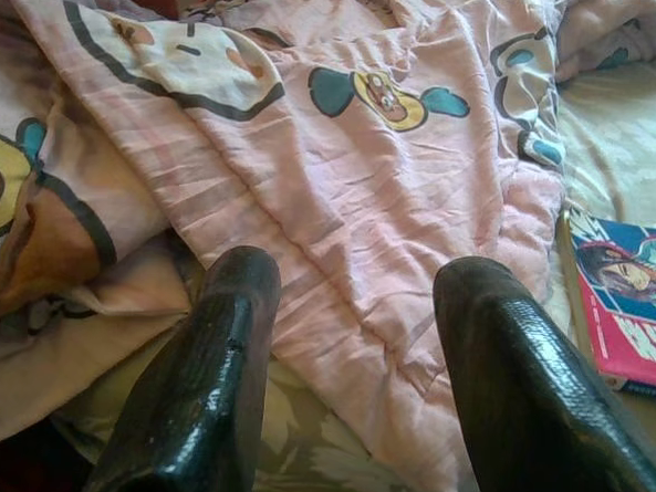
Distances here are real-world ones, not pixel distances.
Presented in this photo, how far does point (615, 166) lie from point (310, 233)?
0.339 metres

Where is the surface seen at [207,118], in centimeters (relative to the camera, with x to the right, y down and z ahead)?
(-8.0, -8.5, 29.7)

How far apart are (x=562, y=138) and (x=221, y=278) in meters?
0.477

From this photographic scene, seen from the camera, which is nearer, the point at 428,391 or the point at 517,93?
the point at 428,391

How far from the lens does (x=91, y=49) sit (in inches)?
11.43

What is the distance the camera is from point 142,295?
0.277 m

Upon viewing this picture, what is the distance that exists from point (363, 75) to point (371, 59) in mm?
60

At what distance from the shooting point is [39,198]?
25.2cm

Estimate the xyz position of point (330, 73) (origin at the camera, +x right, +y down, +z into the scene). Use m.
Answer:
(0.002, -0.156, 0.405)

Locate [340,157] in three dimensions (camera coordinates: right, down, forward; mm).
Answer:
(10, -71, 359)

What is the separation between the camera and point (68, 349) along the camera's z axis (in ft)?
0.903

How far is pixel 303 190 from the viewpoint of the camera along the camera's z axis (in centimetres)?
29.9

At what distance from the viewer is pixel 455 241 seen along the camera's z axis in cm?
32.1

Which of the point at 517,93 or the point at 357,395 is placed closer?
the point at 357,395

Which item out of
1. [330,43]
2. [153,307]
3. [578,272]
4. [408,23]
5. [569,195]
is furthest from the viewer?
[408,23]

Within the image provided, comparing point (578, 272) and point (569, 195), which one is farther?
point (569, 195)

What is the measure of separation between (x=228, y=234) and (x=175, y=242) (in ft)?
0.125

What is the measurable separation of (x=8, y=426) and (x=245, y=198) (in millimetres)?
200

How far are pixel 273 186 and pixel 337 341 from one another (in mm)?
109

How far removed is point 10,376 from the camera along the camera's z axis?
0.267m

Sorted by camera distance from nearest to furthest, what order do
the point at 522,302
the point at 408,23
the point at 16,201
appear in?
1. the point at 522,302
2. the point at 16,201
3. the point at 408,23

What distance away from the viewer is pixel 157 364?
0.066m

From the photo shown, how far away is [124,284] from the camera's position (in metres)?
0.275
